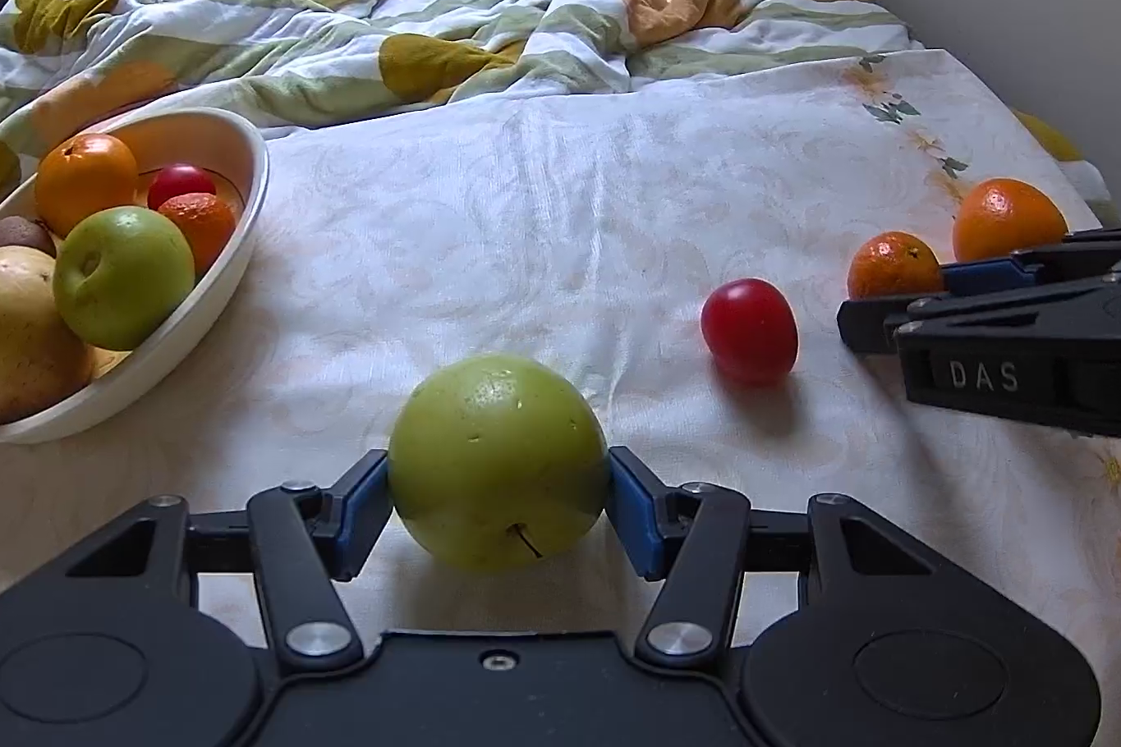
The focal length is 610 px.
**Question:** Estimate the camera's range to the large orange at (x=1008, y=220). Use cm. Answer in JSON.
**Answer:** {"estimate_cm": 16.9}

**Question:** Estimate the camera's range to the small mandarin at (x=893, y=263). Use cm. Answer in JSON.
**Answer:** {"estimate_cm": 17.3}

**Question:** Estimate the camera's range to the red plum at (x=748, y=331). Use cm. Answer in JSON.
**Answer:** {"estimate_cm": 17.1}

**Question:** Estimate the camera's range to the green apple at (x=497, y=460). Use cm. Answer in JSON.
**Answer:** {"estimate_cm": 11.8}

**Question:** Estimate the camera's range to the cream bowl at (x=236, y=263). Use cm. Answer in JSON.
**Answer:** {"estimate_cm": 20.2}

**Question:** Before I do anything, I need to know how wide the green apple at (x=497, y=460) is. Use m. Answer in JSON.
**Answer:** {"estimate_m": 0.048}

